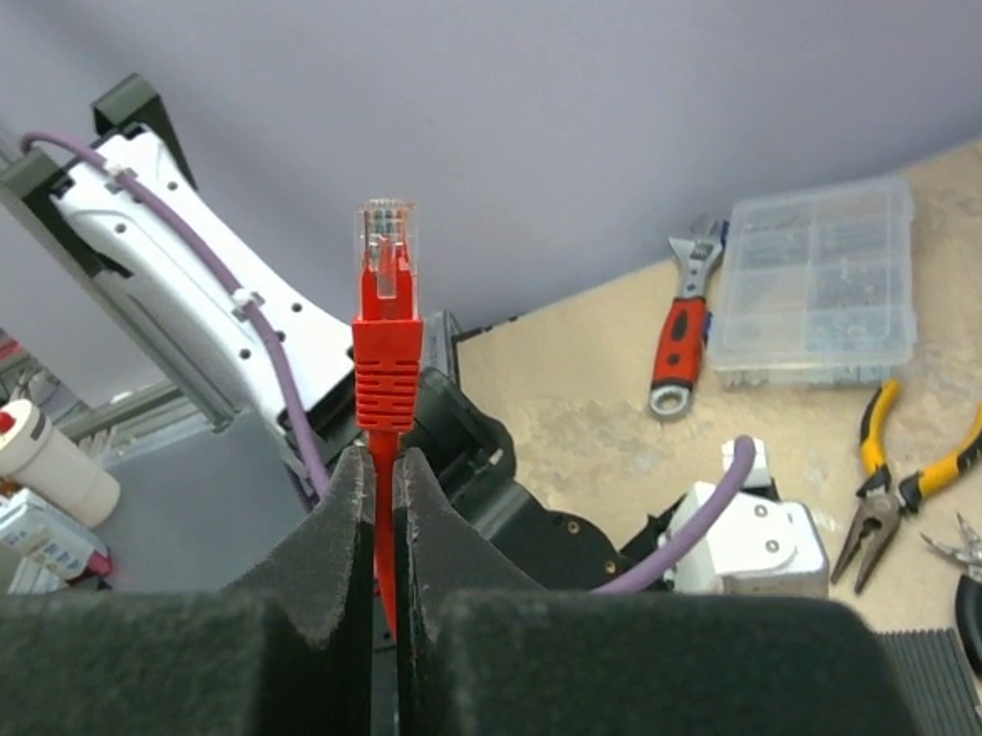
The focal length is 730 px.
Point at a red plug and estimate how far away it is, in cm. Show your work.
Pixel: (387, 327)
Edge pixels: (357, 416), (413, 416)
Size in pixels = 413 - 357 = 56 px
Real size ≈ 1.1 cm
Distance = focal length × real size / size in pixels = 730 × 1.1 / 56 = 14.3 cm
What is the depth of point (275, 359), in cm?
34.1
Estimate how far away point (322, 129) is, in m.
0.684
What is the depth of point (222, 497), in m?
0.806
